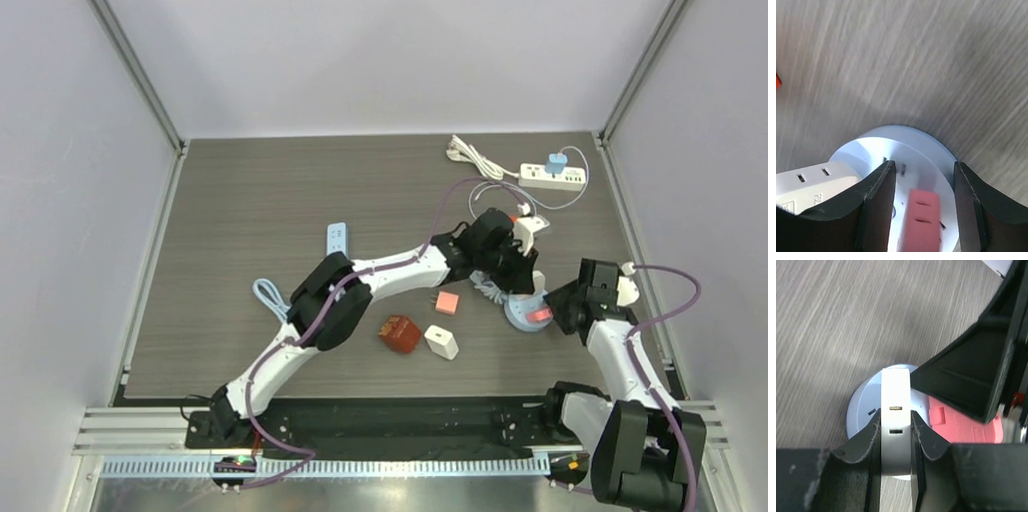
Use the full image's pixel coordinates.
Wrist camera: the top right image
distance from camera to the pink plug located at (918, 240)?
4.5 inches
